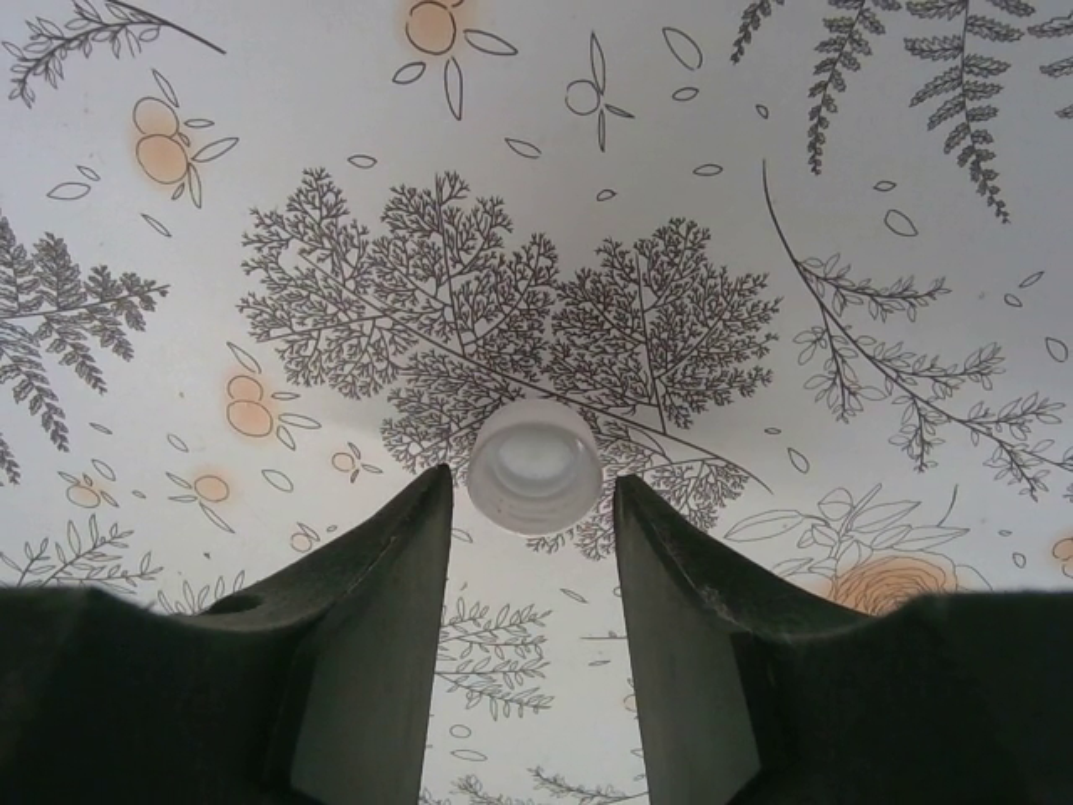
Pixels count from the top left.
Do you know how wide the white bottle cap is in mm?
31 mm
